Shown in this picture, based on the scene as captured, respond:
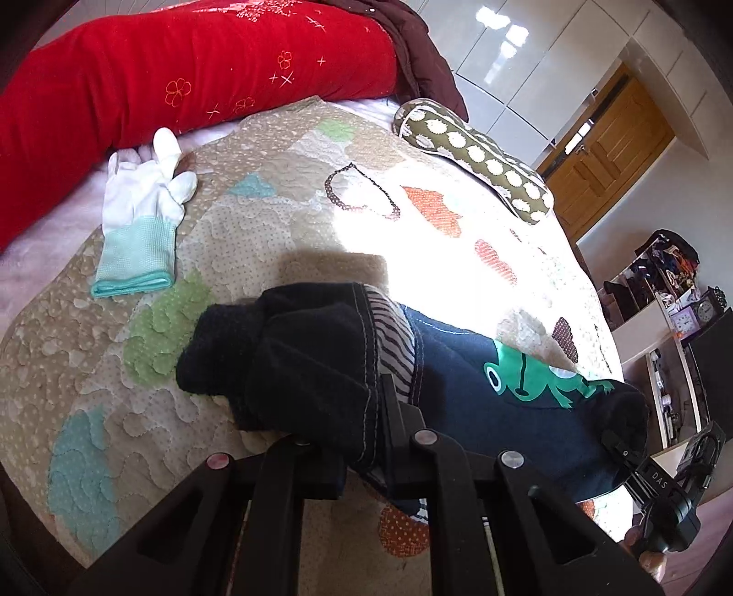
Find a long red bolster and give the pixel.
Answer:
(161, 78)

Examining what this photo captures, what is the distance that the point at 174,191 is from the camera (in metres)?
0.186

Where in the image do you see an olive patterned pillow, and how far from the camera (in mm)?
(477, 161), 509 mm

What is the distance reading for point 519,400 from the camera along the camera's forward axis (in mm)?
219

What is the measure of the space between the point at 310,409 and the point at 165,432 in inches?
4.43

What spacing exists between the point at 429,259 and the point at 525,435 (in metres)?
0.210

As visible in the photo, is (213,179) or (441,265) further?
(441,265)

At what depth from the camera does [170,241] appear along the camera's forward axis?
18.3 cm

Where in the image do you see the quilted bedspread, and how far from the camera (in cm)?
(275, 206), 25.1 cm

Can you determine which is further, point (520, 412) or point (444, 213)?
point (444, 213)

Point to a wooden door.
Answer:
(609,151)

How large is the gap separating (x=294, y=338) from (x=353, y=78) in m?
0.607

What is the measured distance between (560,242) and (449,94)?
1.765ft

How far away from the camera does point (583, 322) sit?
1.398ft

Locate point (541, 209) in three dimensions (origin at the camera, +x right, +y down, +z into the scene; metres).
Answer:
(0.403, -0.227, 0.522)

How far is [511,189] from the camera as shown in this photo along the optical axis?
521 millimetres

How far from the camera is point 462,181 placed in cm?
51.8

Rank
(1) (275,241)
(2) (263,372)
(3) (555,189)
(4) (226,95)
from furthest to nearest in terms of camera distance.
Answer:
(3) (555,189), (4) (226,95), (1) (275,241), (2) (263,372)

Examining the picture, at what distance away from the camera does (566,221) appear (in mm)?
2355

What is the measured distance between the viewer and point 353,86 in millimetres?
494

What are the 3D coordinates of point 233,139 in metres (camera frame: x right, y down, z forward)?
(-0.177, -0.229, 0.301)
